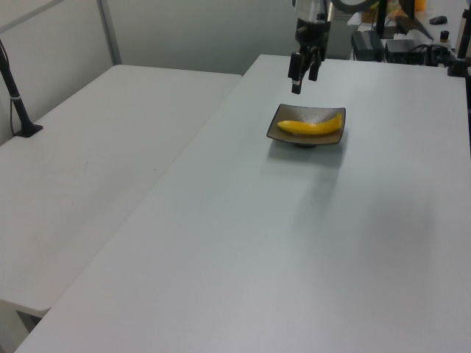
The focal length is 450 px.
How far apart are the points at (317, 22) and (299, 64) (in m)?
0.10
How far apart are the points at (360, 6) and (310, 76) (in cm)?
30.3
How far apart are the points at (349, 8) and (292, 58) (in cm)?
19.0
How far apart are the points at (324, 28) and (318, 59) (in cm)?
9.9
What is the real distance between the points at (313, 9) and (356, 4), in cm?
13.6
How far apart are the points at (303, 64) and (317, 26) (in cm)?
9.5
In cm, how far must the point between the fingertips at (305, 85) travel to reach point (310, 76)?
4.4
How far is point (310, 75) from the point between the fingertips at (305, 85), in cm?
4.5
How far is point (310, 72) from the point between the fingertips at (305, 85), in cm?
4.7
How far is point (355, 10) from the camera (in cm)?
86.2
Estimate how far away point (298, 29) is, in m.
1.02
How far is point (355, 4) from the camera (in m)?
0.85
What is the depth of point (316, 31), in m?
0.99
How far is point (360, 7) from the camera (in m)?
0.85
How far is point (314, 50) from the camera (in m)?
1.05
